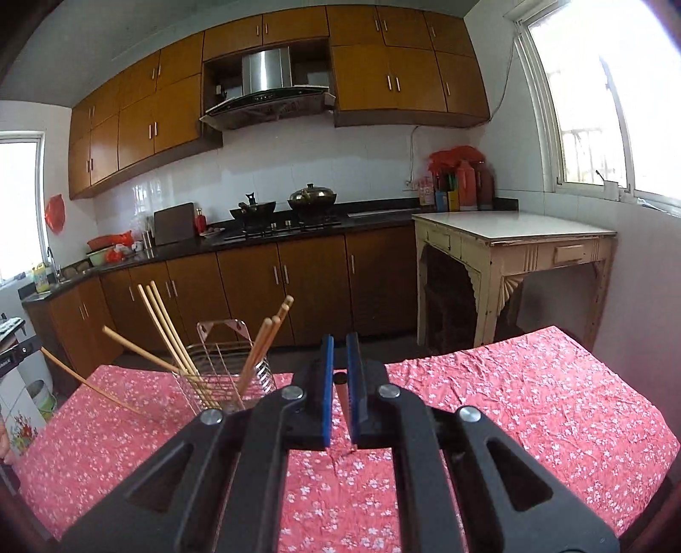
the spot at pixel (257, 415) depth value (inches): 2.6
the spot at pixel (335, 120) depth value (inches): 65.5
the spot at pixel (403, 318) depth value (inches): 63.0
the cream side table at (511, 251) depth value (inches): 25.5
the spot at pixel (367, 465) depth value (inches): 10.7
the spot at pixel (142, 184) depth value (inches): 68.0
